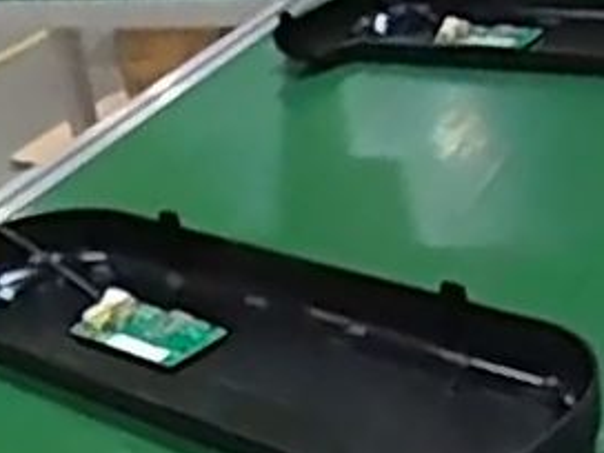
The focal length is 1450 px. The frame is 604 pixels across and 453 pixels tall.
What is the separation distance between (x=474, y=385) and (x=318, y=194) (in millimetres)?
422

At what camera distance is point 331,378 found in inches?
33.07

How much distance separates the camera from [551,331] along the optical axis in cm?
76.4

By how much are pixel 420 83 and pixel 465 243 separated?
6.62 inches

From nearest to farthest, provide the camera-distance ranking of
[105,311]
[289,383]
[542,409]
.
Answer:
[542,409] < [289,383] < [105,311]

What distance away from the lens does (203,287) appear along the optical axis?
0.96m

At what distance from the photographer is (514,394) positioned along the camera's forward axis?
2.553 feet

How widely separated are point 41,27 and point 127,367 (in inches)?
48.32

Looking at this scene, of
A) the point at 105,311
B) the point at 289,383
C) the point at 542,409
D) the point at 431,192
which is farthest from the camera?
the point at 431,192

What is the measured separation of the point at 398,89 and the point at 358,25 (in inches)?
4.09

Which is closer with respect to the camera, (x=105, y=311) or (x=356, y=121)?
(x=105, y=311)

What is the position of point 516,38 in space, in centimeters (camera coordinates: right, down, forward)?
(20.6, -18.1, 138.8)

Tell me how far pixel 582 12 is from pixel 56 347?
708 millimetres

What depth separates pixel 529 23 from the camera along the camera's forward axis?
140.4 cm

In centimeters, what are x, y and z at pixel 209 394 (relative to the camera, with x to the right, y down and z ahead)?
(-5.1, 9.4, 82.6)

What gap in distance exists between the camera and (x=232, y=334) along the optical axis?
0.90 m

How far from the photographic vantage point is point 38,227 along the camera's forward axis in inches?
40.29

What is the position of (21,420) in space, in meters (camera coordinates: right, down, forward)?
(-0.159, 0.110, 0.849)

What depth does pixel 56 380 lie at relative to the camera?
86.0 centimetres

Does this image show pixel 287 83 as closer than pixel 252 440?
No

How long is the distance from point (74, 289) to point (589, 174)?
0.47 m

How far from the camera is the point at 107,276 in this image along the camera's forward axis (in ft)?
3.32

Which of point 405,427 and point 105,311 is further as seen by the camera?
point 105,311
